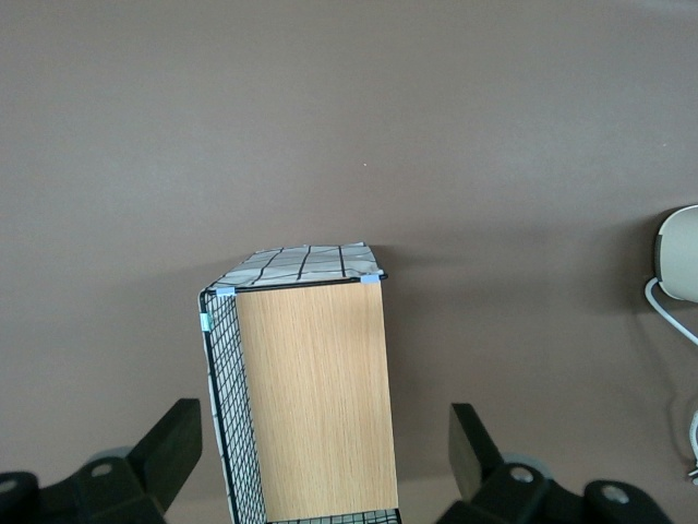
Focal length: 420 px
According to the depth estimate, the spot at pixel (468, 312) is 595 mm from the camera.
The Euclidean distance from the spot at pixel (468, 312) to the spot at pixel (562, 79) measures 335 mm.
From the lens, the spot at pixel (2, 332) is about 504 mm away.
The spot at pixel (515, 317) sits 598 mm from the camera.
